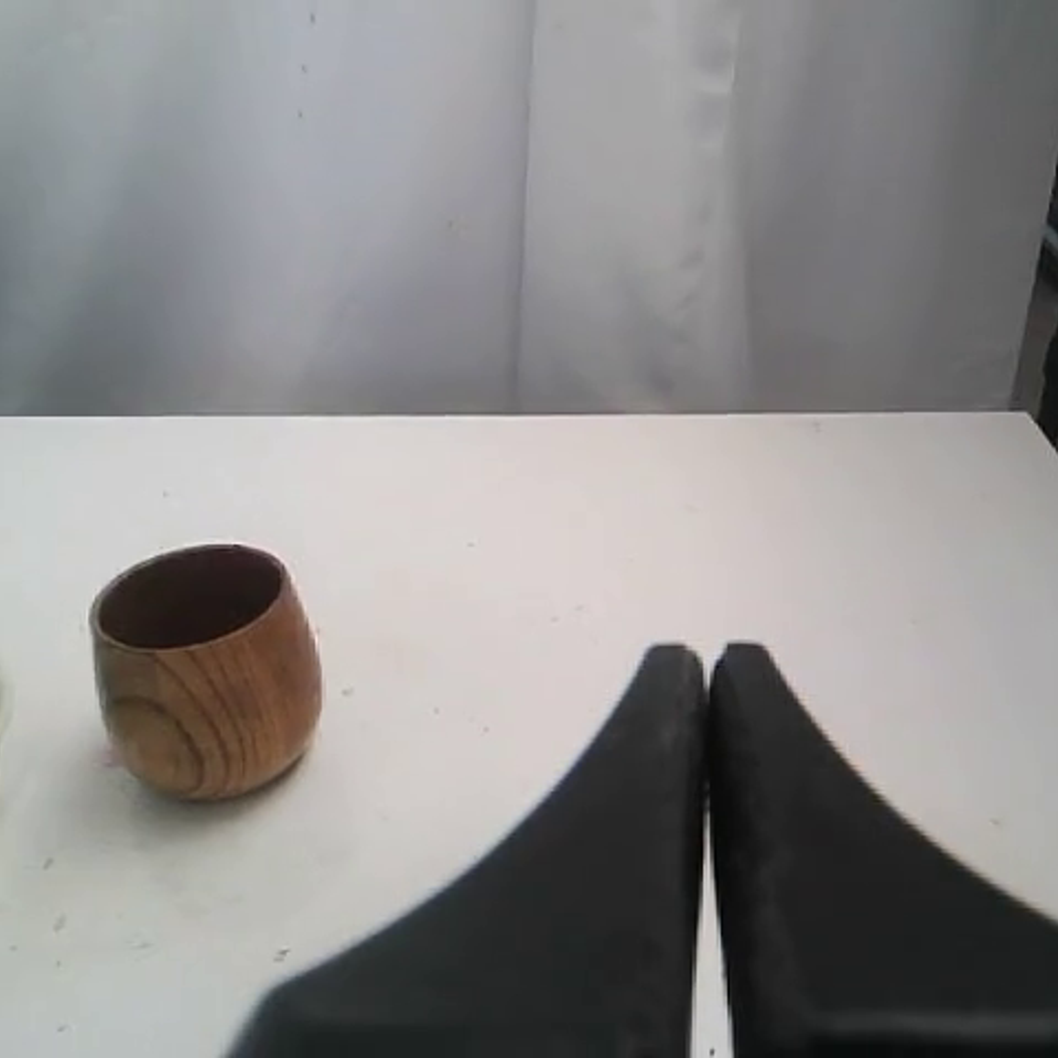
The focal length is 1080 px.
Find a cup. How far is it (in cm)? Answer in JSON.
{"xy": [206, 673], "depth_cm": 38.4}
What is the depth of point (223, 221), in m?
0.835
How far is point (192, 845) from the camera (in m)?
0.406
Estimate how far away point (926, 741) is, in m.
0.481
